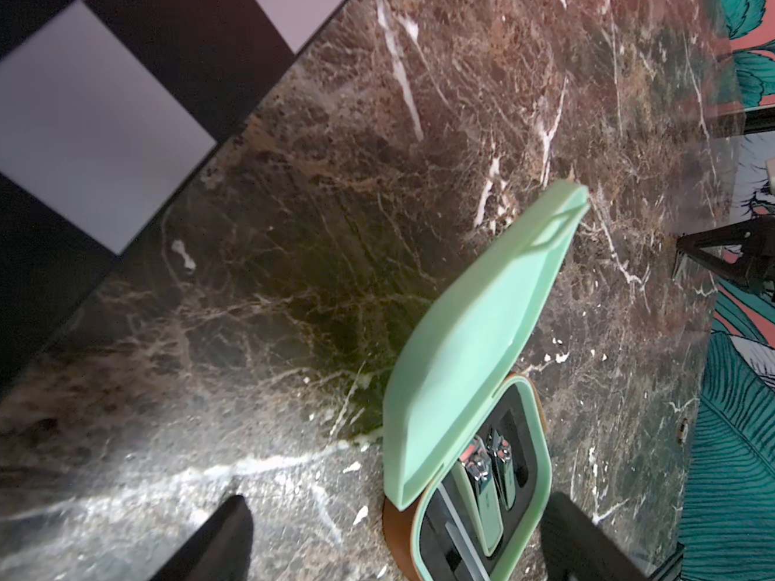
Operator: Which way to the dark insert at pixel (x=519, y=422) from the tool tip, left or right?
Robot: right
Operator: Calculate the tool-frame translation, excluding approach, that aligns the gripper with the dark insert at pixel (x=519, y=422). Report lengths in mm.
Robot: 73mm to the right / 78mm down
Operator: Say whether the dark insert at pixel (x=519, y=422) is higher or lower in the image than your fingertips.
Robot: higher
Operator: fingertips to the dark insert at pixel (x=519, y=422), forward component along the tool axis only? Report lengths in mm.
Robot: approx. 109mm
